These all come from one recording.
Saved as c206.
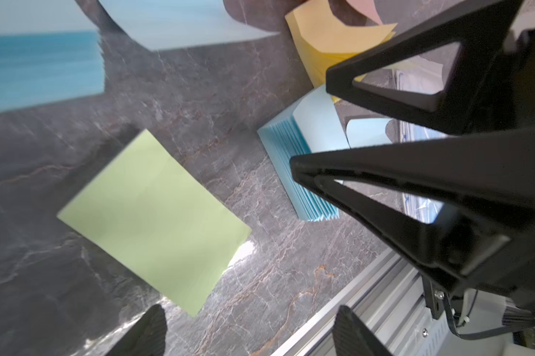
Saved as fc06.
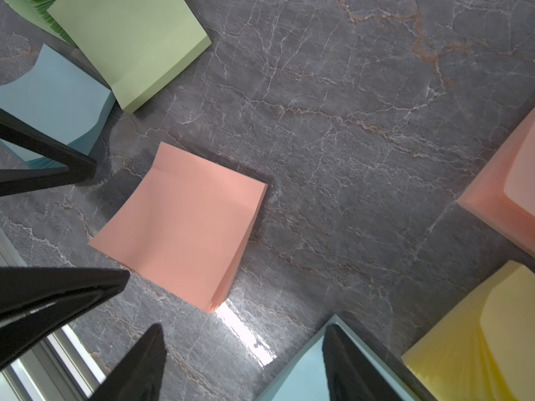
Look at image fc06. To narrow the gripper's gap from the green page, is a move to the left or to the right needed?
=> Left.
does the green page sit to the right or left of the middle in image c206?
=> Left.
